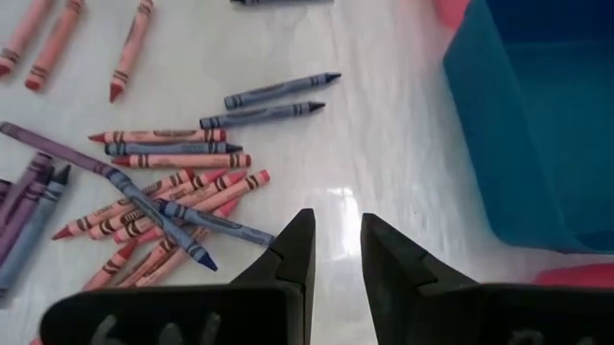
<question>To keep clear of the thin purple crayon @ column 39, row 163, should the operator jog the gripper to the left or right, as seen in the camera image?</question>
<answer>Right</answer>
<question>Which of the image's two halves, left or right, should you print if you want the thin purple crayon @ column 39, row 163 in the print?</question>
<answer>Left</answer>
